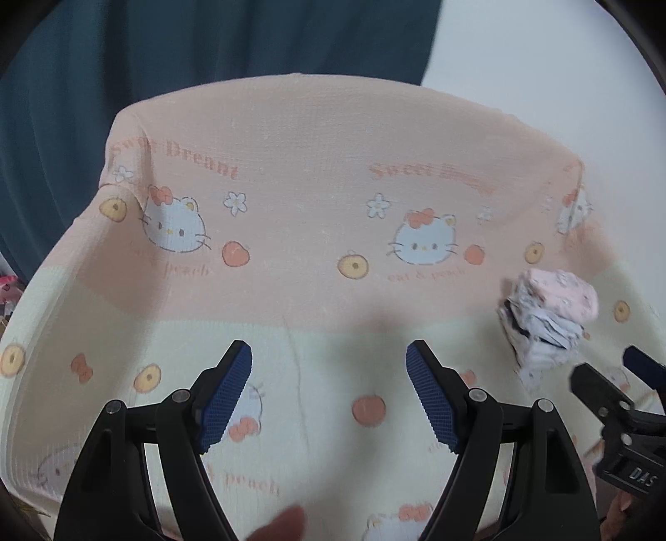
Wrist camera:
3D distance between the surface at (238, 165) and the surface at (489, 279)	0.677 m
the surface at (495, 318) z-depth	0.507 m
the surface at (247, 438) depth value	0.322 m
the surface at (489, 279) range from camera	0.599 m
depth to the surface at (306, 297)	0.528 m
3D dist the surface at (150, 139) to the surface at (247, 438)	0.604 m
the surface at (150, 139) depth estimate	0.388 m
